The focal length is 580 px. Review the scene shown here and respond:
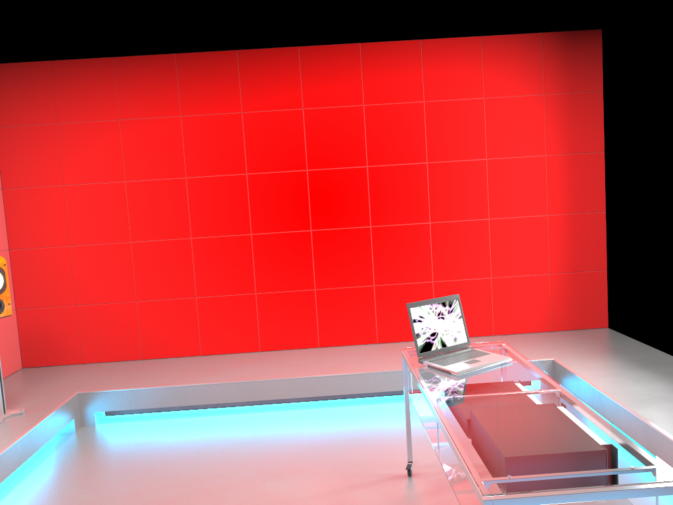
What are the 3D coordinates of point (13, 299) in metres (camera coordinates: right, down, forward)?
(-2.68, 0.39, 4.83)

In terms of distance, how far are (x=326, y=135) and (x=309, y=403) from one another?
2.14m

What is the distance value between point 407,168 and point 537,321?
173cm

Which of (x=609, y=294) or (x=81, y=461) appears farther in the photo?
(x=609, y=294)

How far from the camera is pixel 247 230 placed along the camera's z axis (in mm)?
4850

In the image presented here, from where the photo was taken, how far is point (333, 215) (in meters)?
4.86

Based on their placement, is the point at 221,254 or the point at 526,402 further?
the point at 221,254

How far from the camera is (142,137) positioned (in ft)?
15.6

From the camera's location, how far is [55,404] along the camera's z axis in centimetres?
390

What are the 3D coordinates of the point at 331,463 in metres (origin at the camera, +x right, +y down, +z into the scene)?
(-0.03, 1.20, 3.31)

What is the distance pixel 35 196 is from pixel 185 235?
1254mm

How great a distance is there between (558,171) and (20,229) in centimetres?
449

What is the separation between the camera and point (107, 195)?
4.79 m

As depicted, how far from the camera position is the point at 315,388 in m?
4.17

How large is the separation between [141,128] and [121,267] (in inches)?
45.5

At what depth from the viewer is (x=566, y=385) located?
4.00 m

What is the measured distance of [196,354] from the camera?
4.93 metres

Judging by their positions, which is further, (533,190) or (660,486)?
(533,190)

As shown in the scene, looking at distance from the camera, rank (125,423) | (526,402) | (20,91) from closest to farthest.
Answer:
(526,402) < (125,423) < (20,91)

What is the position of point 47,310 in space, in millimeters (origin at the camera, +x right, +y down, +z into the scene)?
(-2410, 485, 4863)

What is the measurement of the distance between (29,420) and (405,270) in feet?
9.66

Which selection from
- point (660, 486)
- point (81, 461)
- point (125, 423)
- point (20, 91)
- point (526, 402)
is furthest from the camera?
point (20, 91)

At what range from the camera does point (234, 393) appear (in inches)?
164
